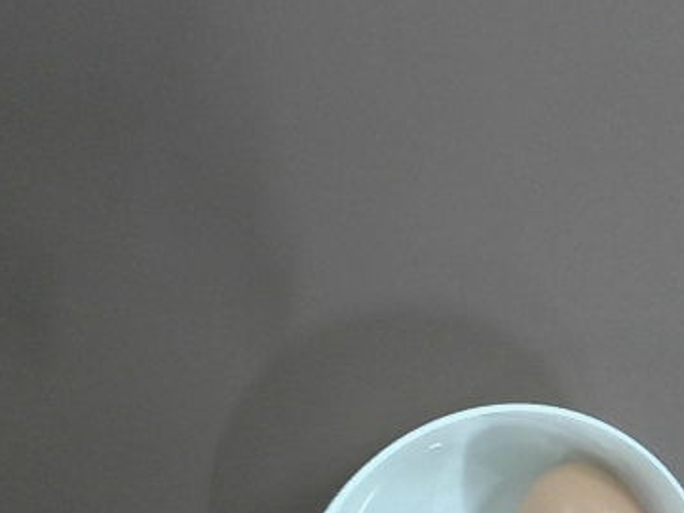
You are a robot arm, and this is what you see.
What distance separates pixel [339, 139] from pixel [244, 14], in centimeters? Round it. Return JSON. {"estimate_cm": 5}
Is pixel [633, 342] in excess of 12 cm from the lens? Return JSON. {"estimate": true}
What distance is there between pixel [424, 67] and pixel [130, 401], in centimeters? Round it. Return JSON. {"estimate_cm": 14}
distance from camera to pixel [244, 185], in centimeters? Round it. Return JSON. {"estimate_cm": 27}
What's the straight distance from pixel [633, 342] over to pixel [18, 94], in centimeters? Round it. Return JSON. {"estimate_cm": 20}
